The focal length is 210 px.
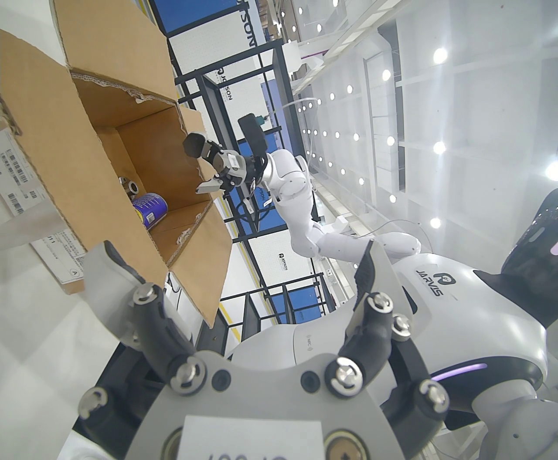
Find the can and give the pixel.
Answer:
(150,209)

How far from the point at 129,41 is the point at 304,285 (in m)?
3.189

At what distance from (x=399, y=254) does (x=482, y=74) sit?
199.37 inches

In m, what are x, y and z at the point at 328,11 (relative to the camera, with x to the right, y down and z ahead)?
(1.388, -4.962, 4.308)

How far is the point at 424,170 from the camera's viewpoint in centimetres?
461.6

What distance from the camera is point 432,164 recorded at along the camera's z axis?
174.48 inches

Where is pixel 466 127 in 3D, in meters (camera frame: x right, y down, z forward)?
(3.794, -2.013, 3.674)

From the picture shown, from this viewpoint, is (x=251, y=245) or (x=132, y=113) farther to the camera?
(x=251, y=245)

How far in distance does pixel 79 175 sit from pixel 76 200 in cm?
2.5

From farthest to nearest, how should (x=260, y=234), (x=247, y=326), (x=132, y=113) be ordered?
(x=247, y=326)
(x=260, y=234)
(x=132, y=113)

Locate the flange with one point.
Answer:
[129,186]

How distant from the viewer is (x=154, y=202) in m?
0.434

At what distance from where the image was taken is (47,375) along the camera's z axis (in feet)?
0.730

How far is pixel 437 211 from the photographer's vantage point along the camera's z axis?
15.236 ft

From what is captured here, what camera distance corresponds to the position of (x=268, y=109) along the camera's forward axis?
2750mm

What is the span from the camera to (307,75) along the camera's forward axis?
5.603m

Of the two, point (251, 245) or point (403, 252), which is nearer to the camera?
point (403, 252)

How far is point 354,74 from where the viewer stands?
5.082 m

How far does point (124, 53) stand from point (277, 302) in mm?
3556
